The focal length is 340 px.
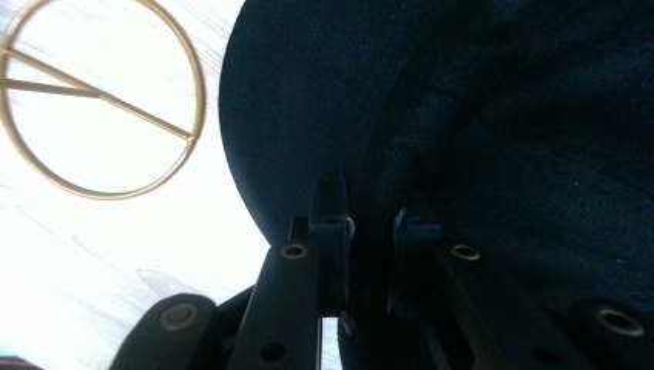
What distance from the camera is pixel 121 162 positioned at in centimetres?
26.0

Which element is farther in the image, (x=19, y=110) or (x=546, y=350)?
(x=19, y=110)

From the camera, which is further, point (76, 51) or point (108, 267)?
point (108, 267)

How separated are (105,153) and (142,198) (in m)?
0.044

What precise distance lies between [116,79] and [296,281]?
0.850 feet

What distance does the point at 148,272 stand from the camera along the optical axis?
27.3 centimetres

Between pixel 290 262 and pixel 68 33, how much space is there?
11.22 inches

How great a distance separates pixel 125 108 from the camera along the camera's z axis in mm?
253

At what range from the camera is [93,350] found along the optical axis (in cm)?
28.6

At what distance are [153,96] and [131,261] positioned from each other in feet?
0.440

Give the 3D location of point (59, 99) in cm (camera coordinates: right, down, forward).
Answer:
(-20.4, -6.5, 25.4)

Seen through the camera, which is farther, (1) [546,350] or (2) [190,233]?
(2) [190,233]

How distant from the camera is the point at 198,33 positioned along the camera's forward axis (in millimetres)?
243

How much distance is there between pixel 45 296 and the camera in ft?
0.924

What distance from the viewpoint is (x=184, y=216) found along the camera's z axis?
10.42 inches

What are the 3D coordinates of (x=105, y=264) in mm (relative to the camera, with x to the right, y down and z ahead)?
(-182, 66, 274)

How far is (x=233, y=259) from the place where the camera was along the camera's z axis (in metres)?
0.269
